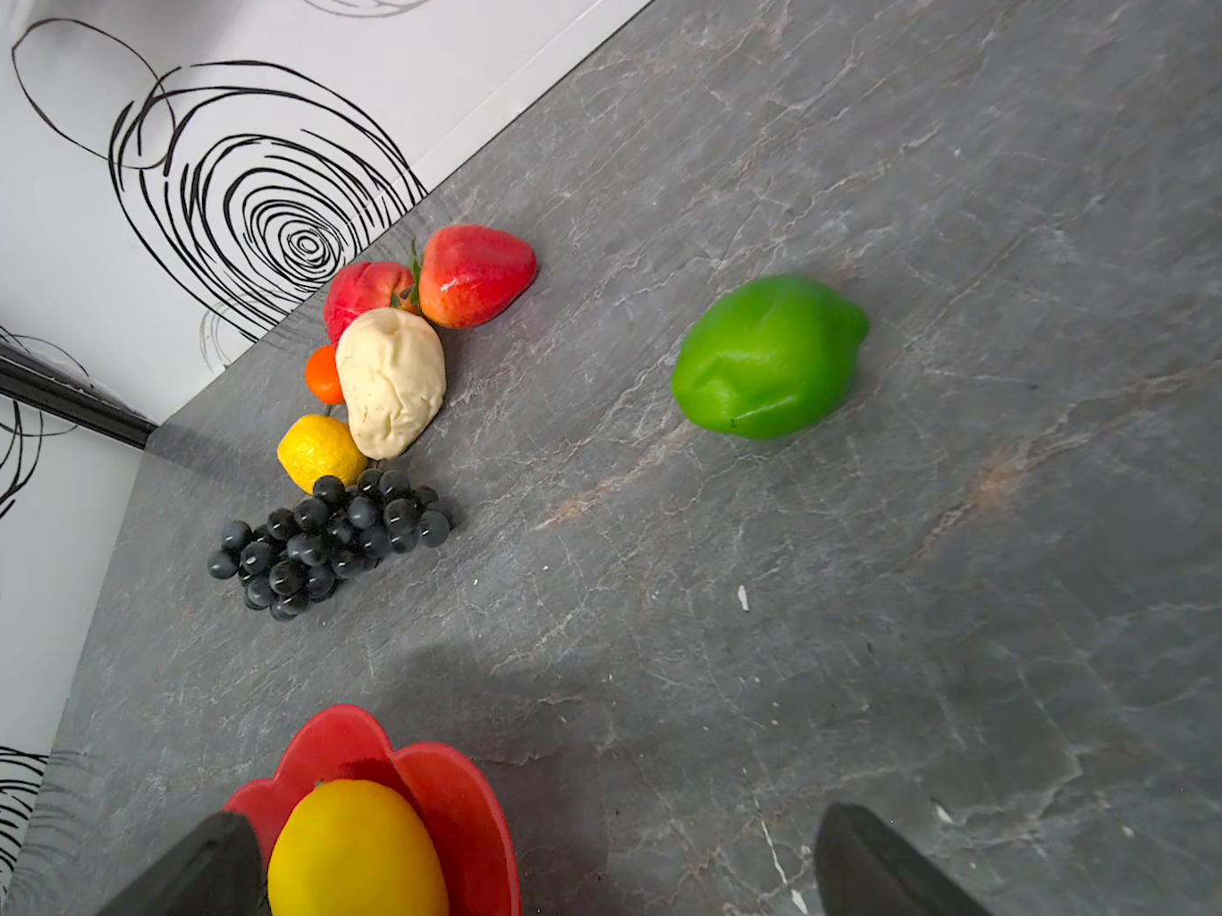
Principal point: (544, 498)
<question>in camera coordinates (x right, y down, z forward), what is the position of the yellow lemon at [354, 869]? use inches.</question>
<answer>-2.7, 5.1, 8.9</answer>
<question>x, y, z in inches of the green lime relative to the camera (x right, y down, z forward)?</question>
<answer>3.1, -1.6, 8.0</answer>
